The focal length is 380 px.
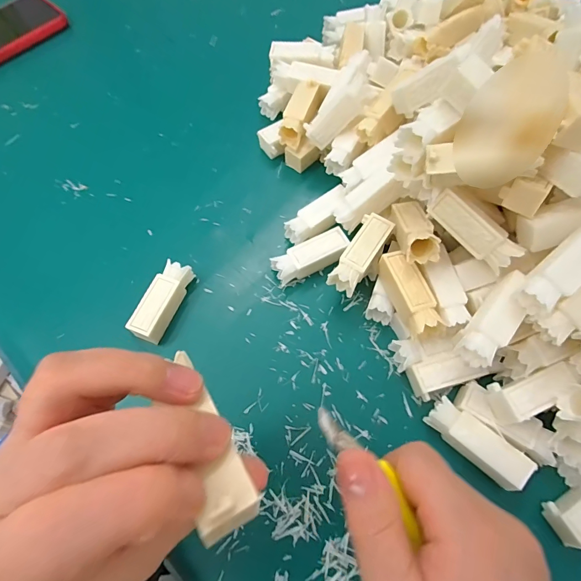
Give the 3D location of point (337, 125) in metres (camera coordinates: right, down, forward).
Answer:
(0.038, -0.133, 0.308)

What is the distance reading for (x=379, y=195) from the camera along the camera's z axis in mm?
287

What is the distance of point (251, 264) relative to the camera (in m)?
0.31

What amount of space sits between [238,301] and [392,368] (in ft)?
0.41

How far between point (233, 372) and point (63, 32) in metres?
0.46

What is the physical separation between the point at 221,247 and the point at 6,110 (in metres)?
0.29

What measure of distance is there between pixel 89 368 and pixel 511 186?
243 millimetres

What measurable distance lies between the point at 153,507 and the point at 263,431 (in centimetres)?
17.0

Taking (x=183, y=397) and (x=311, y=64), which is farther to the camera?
(x=311, y=64)

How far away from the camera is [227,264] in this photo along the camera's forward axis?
1.026ft

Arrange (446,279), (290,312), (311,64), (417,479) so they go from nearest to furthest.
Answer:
(417,479) → (446,279) → (290,312) → (311,64)

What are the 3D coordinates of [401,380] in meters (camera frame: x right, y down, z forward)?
(0.078, 0.063, 0.269)

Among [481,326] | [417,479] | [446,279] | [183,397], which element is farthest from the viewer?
[446,279]

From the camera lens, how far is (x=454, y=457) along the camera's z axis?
248mm

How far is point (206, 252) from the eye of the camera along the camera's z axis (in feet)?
1.05

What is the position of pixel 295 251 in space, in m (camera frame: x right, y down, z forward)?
(0.004, -0.030, 0.294)

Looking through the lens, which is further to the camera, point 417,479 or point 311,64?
point 311,64

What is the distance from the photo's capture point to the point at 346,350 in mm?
280

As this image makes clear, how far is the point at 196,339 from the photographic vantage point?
0.29m

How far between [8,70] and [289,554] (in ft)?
1.79

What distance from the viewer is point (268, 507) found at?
239 mm

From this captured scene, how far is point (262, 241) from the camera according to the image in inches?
12.65

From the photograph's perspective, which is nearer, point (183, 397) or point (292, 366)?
point (183, 397)
